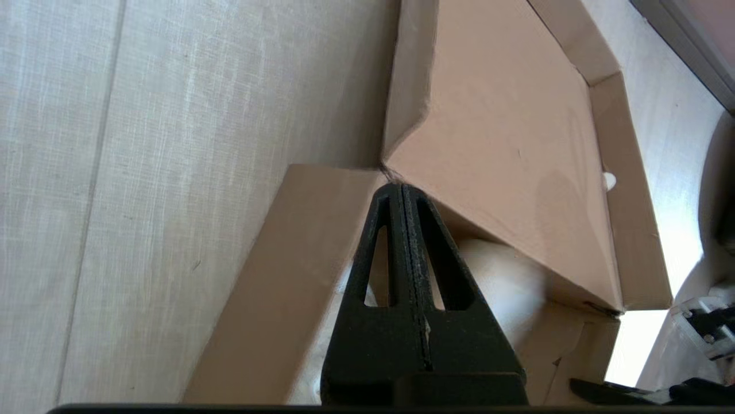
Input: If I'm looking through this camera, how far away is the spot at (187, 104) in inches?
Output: About 8.8 inches
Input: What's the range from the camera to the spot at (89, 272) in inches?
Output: About 8.1 inches
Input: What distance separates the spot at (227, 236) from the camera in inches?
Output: About 9.4 inches
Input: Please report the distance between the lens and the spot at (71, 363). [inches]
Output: About 8.0 inches
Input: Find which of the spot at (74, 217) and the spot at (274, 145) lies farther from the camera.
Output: The spot at (274, 145)
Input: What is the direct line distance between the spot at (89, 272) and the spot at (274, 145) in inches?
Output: About 5.0 inches
